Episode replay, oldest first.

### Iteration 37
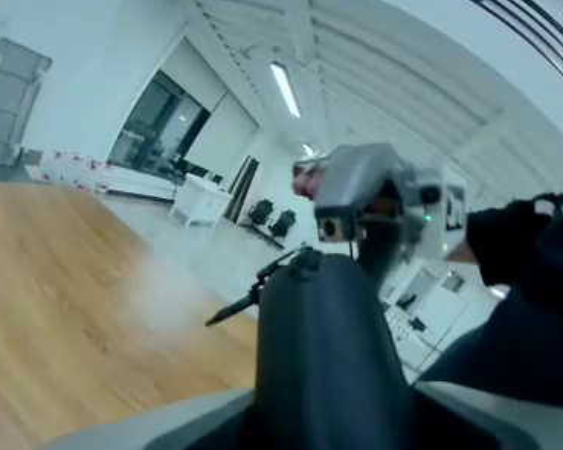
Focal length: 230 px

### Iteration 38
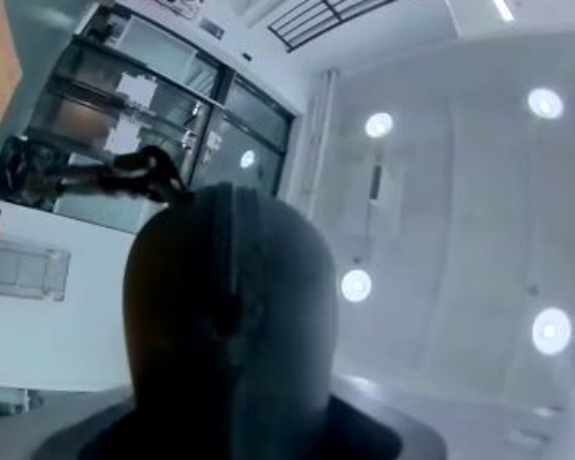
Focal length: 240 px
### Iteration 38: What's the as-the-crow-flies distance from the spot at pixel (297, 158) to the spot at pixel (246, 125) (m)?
1.13

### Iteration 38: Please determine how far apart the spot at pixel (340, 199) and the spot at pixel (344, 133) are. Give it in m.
1.55

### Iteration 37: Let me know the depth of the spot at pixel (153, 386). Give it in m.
0.26

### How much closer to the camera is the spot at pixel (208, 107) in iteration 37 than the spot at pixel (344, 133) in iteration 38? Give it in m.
1.01

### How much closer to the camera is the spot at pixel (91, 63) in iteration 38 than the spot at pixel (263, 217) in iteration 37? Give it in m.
3.47

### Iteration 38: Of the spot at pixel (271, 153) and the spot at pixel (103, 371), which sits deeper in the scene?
spot at pixel (271, 153)

